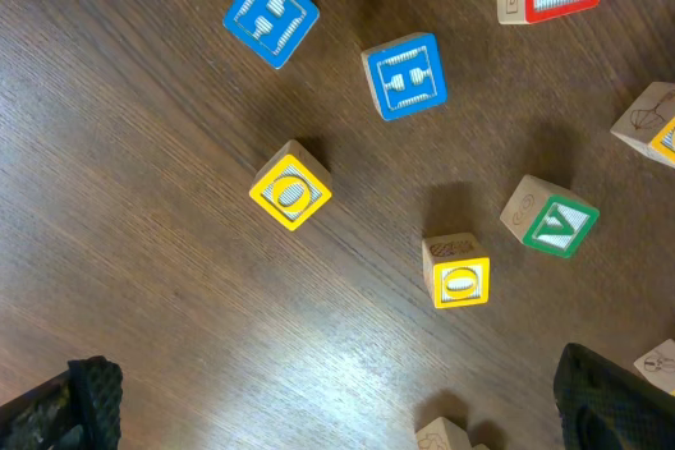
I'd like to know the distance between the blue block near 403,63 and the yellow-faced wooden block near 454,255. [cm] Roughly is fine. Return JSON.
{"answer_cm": 11}
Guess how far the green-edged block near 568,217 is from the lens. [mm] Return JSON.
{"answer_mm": 211}
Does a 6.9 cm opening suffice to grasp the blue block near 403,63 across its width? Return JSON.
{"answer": true}
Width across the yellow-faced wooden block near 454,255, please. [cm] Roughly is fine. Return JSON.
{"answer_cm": 3}
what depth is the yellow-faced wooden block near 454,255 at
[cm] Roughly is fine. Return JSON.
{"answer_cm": 23}
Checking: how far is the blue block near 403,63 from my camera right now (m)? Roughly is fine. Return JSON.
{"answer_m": 0.18}
